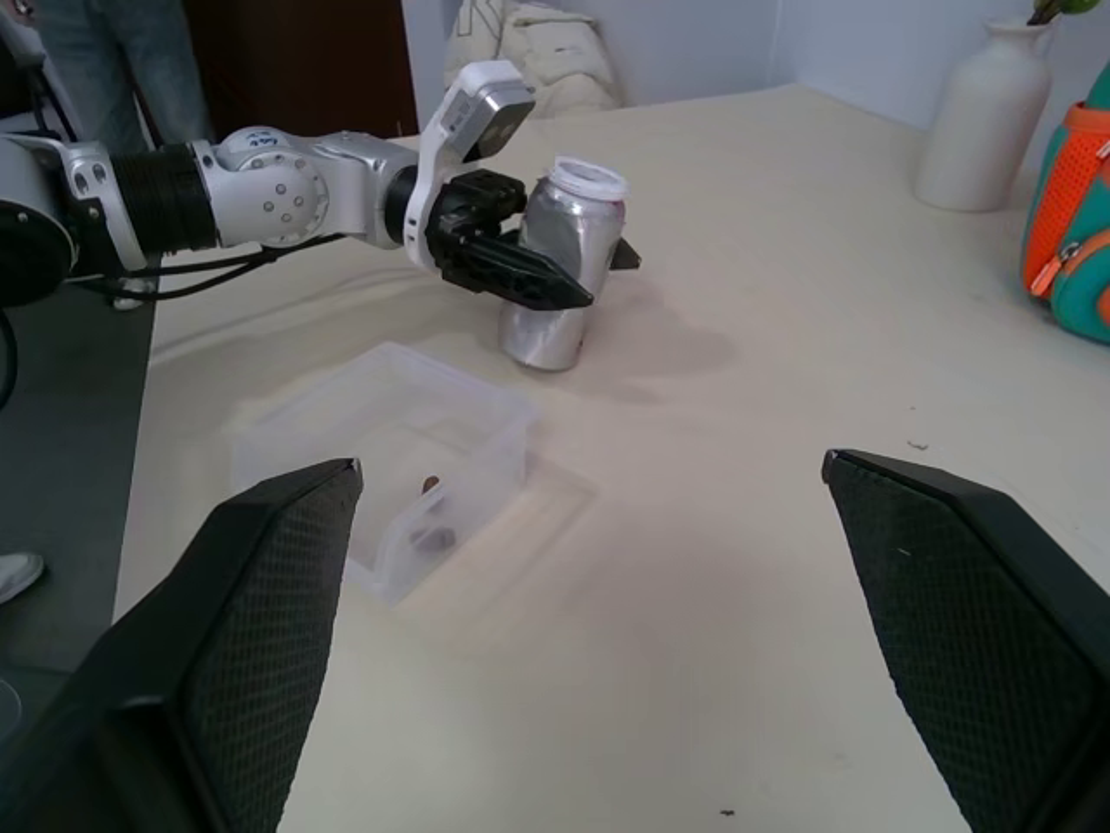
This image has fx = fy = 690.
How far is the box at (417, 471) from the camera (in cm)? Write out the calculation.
Real size ≈ 10.7 cm
Edges: (303, 387), (487, 523)
Size in pixels = sqrt((487 - 303)^2 + (523 - 387)^2) = 229 px
Depth = focal length * real size / size in pixels = 690 * 10.7 / 229 = 32.2 cm
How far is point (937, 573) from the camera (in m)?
0.075
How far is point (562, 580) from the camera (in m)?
0.300
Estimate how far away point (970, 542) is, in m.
0.070
